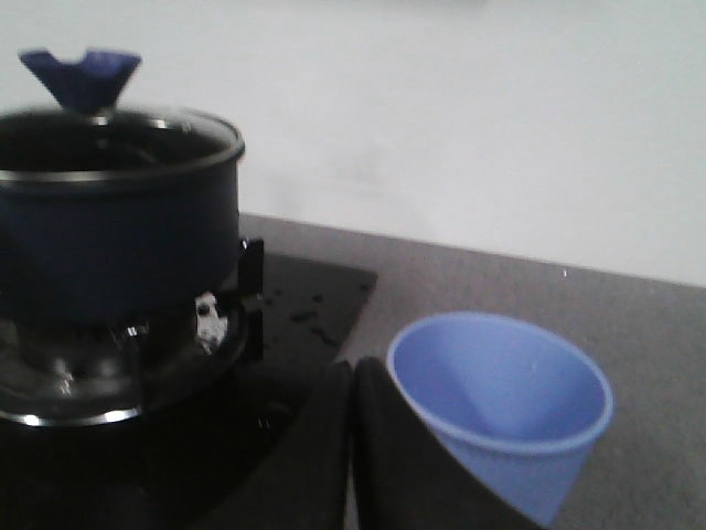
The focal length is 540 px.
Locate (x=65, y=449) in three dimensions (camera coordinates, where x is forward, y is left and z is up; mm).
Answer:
(289, 150, -104)

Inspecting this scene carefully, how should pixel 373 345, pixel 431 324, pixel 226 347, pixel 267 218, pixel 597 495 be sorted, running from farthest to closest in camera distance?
1. pixel 267 218
2. pixel 373 345
3. pixel 226 347
4. pixel 597 495
5. pixel 431 324

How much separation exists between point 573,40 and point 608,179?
5.13 inches

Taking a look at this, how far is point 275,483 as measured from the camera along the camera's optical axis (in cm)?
6.4

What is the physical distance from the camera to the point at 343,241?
568 mm

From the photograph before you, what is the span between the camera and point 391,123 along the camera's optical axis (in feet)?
1.77

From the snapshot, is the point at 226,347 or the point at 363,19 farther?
the point at 363,19

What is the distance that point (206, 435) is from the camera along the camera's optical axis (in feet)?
1.00

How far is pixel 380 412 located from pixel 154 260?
0.23 m

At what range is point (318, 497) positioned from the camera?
62 mm

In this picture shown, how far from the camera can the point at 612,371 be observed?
0.41 m

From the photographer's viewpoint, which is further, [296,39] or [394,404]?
[296,39]

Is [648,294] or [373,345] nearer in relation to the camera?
[373,345]

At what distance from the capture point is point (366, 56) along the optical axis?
521 millimetres

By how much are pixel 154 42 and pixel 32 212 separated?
37.8 centimetres

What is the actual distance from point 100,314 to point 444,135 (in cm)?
36.4

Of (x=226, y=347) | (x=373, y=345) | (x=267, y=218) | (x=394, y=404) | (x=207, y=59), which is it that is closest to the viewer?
(x=394, y=404)

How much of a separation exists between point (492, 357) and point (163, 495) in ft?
0.57

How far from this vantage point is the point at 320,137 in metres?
0.56

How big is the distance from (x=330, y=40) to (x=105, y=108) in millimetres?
268

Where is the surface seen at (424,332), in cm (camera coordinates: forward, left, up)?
(25.2, -3.5, -3.7)

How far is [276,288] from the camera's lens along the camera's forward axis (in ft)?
1.52

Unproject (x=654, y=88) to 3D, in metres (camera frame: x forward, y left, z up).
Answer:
(0.473, -0.263, 0.141)
